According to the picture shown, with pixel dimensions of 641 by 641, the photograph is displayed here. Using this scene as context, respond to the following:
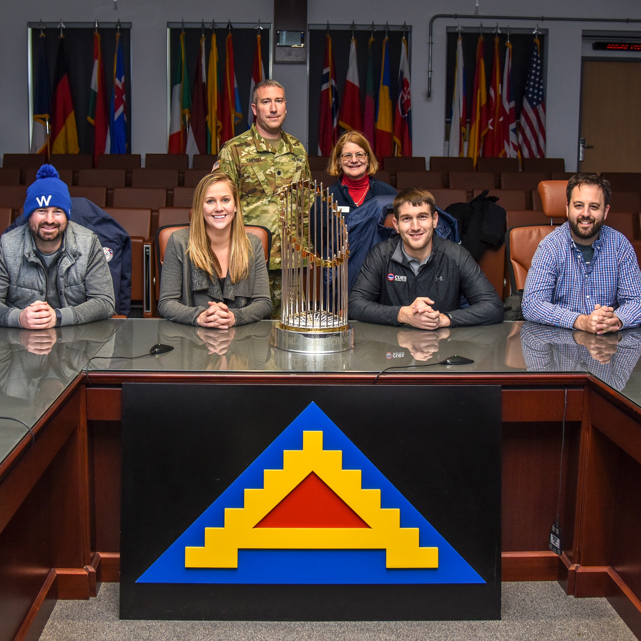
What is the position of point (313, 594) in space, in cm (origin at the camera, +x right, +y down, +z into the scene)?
(-2, 63, 166)

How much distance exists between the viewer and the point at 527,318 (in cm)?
233

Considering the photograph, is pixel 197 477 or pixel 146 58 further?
pixel 146 58

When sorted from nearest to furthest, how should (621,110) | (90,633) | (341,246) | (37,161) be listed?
(90,633) < (341,246) < (37,161) < (621,110)

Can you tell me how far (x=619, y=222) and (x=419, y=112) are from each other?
13.2ft

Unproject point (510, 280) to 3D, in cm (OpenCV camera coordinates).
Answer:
(75, -16, 285)

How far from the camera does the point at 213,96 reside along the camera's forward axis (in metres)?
7.65

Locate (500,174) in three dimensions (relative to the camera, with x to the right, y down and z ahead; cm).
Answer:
(163, -133, 651)

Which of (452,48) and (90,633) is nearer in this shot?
(90,633)

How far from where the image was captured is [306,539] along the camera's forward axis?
161 cm

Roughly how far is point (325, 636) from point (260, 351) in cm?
69

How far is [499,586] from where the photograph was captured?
1.68 metres

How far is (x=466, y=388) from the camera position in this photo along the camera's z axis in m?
1.64

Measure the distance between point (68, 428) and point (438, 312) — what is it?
3.61 ft

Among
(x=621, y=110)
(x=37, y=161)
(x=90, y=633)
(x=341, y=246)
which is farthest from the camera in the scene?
(x=621, y=110)

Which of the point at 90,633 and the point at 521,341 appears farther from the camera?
the point at 521,341

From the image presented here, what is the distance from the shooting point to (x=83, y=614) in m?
1.68

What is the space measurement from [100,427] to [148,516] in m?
0.27

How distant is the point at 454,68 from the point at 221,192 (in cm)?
641

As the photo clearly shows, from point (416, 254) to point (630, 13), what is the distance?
707 centimetres

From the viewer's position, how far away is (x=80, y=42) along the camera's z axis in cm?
780

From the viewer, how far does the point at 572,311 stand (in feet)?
7.30

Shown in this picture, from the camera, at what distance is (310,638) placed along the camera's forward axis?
5.27 ft
